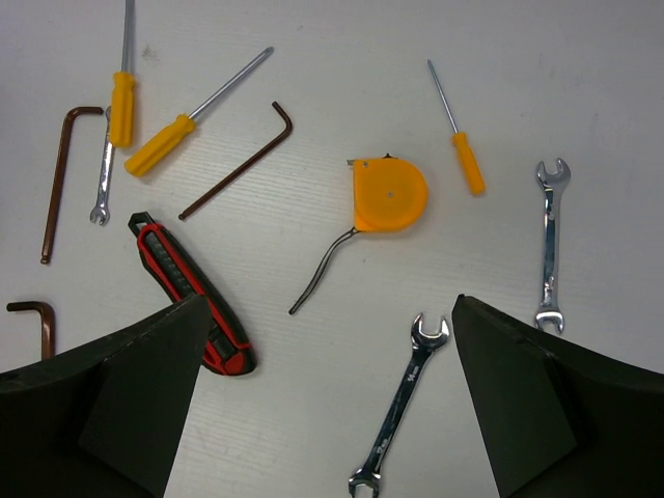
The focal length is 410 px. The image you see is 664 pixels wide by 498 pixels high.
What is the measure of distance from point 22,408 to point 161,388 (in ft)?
0.163

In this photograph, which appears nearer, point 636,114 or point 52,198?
point 636,114

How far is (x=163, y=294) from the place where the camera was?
0.338 meters

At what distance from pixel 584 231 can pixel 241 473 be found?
1.053 ft

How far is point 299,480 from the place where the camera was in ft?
1.008

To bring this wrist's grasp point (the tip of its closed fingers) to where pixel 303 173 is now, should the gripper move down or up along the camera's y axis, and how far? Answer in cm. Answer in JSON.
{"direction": "up", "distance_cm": 8.1}

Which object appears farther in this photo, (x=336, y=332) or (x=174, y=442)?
(x=336, y=332)

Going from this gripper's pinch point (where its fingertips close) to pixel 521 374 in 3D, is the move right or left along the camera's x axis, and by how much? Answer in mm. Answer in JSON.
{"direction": "right", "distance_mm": 45}

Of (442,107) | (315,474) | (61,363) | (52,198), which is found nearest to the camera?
(61,363)

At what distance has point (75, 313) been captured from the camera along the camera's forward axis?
34.5 centimetres

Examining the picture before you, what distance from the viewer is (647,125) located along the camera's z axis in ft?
1.022

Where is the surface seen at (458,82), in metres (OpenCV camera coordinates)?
(0.106, -0.135, 0.333)

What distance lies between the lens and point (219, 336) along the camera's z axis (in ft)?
1.019

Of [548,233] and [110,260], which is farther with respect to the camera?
[110,260]

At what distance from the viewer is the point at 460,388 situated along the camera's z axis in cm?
30.3

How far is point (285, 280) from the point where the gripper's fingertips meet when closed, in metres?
0.182

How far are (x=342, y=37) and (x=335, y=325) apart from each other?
24.3cm

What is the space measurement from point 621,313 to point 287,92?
31.3cm

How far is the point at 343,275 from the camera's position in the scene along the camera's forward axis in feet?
1.061

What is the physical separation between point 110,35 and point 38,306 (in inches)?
9.98

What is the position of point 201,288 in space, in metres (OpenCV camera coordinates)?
(-0.099, 0.032, 0.318)

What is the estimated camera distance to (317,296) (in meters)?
0.324

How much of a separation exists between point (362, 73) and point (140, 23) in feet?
0.701

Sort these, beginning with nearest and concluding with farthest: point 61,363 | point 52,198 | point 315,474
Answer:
point 61,363 < point 315,474 < point 52,198

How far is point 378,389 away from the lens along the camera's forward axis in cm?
30.9

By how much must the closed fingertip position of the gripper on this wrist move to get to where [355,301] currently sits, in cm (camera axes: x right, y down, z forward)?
(2.1, 2.1, 17.1)

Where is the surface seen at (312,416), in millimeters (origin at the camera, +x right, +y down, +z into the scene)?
(-12, 130, 312)
